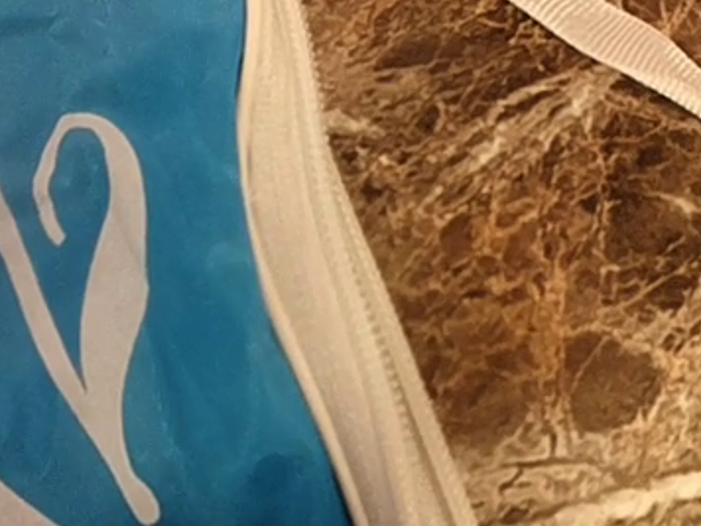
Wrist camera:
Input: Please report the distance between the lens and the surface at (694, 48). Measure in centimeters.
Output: 11.0cm
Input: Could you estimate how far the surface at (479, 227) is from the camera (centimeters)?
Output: 10.7cm
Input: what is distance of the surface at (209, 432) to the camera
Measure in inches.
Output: 3.7in
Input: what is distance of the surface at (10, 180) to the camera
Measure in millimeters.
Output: 104mm
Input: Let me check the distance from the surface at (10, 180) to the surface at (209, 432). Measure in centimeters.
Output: 5.4cm
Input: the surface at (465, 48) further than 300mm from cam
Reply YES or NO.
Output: NO
